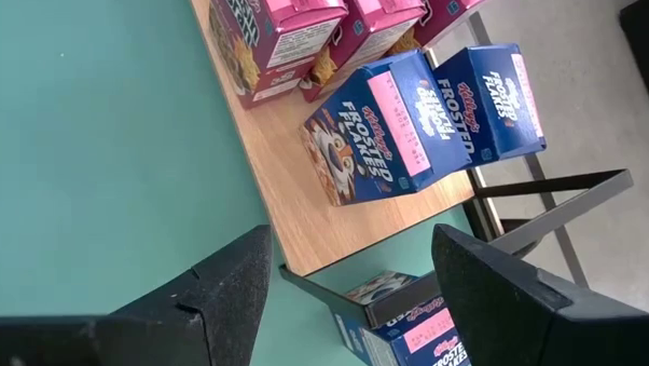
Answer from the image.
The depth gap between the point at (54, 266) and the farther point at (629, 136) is 159.7 cm.
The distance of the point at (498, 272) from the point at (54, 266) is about 31.7 cm.
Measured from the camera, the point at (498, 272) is 7.2 cm away.
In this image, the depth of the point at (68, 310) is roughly 27.0 cm.
